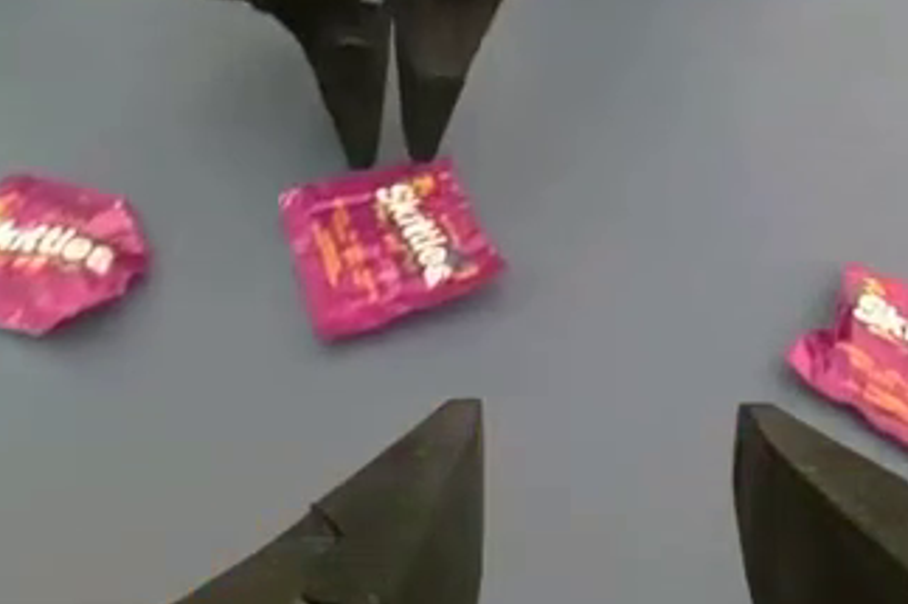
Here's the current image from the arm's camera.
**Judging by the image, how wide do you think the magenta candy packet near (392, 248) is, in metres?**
0.073 m

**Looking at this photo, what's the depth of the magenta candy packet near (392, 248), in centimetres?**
34.5 cm

